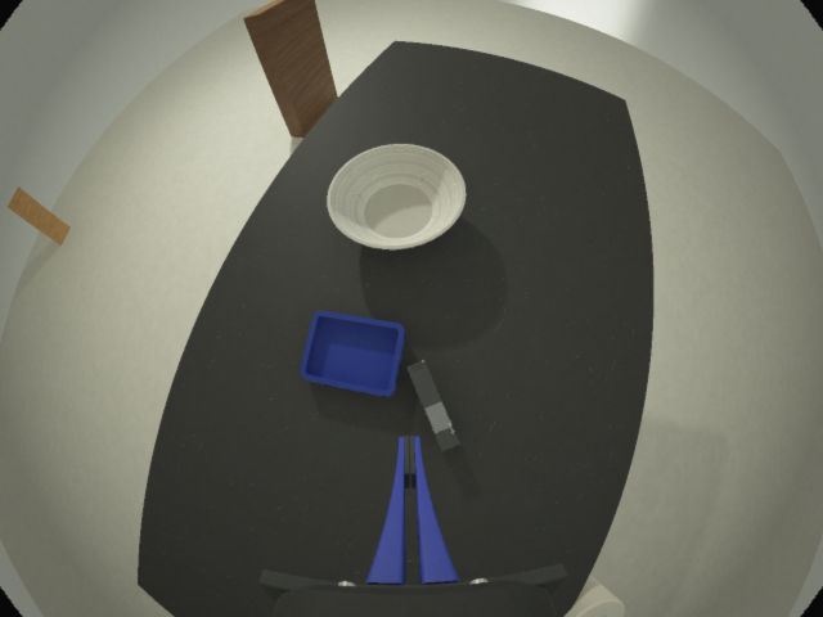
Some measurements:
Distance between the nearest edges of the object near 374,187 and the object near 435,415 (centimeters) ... 11.3
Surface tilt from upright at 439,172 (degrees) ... 39
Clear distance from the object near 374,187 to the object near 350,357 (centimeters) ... 7.3
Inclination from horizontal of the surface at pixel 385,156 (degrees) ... 57
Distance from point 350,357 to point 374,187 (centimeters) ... 22.0
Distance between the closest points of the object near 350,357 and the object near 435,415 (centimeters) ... 0.9
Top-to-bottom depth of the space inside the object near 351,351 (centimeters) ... 1.4
